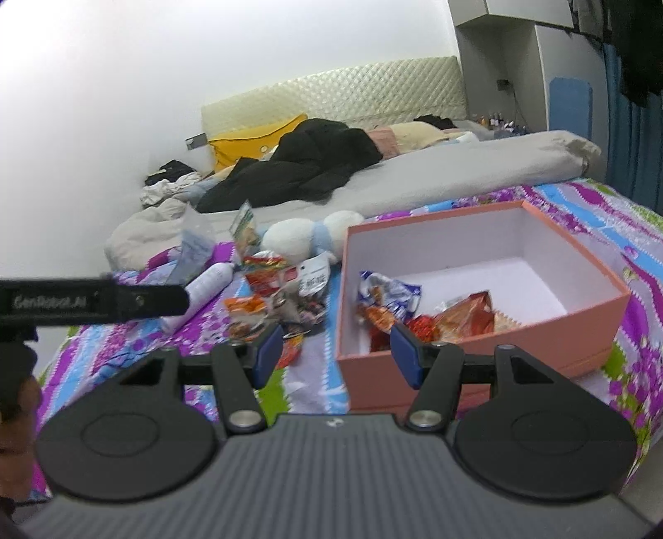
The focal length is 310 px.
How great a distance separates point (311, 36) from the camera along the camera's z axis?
169.3 cm

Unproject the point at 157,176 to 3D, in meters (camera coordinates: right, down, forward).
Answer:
(-1.236, -0.549, 1.799)

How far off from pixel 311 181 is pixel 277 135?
3.484 feet

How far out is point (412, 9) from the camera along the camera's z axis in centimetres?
158.4

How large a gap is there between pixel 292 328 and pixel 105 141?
175.5cm

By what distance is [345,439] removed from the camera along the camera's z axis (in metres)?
0.050

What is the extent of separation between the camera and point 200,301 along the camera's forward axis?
1.966ft

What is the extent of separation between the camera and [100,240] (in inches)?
50.54

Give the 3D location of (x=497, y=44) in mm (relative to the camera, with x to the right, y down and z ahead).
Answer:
(1168, -1550, 1617)

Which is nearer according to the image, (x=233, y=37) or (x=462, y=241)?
(x=462, y=241)

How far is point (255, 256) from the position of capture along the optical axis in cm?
60.3

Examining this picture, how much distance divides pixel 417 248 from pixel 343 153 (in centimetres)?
61.0

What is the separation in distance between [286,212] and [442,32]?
188.0 cm

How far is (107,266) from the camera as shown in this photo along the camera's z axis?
4.310 ft

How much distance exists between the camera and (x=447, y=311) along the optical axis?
440mm

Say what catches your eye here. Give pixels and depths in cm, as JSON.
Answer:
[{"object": "boxed packets", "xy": [414, 311], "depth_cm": 47.0}]

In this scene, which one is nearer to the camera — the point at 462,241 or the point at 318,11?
the point at 462,241

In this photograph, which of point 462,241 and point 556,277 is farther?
point 462,241
